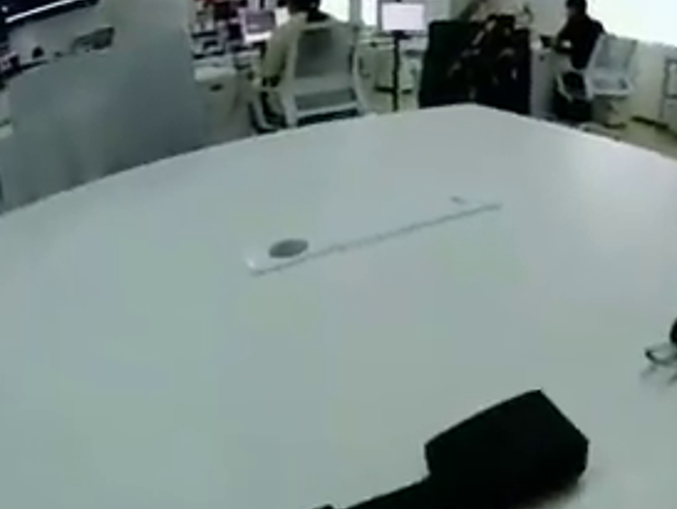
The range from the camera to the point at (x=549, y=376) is 311 mm.
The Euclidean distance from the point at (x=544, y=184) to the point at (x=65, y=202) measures 756 mm.
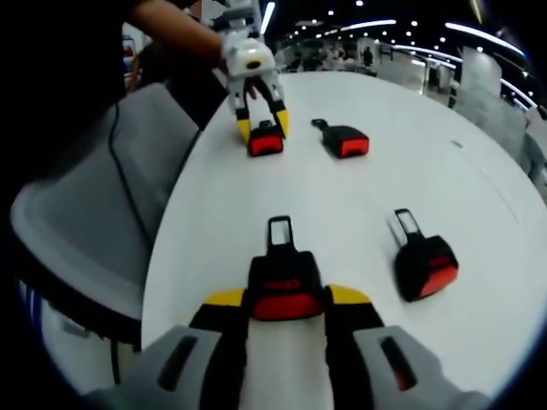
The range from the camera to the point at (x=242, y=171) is 243 mm.
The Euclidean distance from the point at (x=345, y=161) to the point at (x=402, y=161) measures 98 mm.
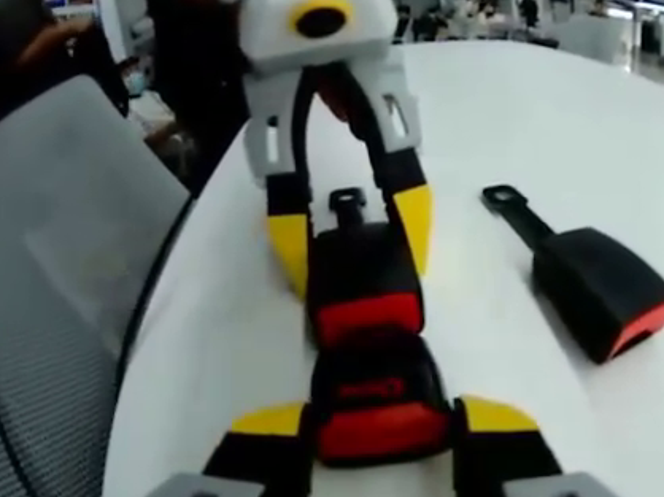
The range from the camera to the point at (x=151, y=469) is 117 mm.
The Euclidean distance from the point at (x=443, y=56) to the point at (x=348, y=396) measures 1017 mm.
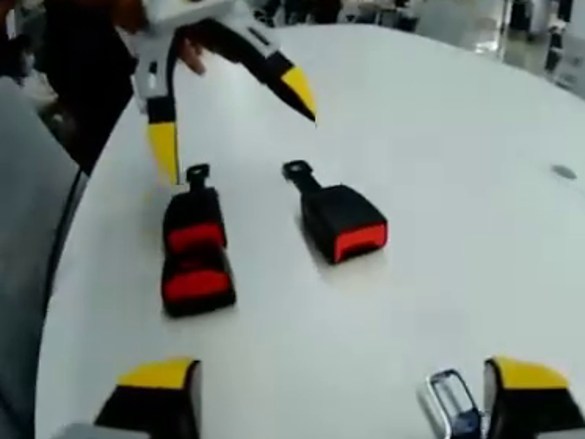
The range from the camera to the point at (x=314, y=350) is 193 mm.
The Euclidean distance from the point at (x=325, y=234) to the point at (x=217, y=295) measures 88 mm.
